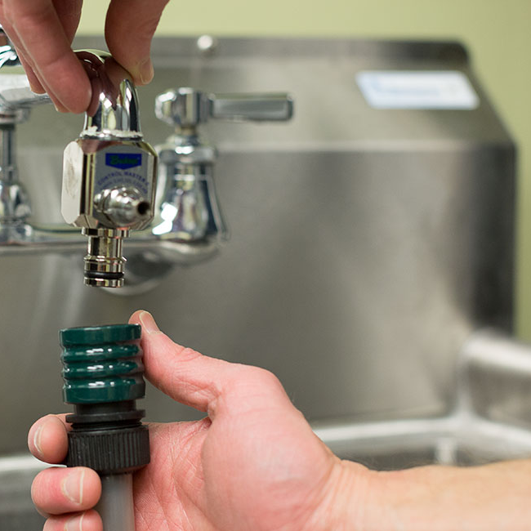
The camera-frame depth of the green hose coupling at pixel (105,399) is 53.5 centimeters.
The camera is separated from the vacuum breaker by 52.9 centimeters.
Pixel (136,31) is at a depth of 55.8 centimeters.
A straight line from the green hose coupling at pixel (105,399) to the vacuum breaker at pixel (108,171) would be 9.1 centimeters long.
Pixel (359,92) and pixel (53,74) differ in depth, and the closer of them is pixel (53,74).
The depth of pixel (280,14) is 93.2 centimeters.
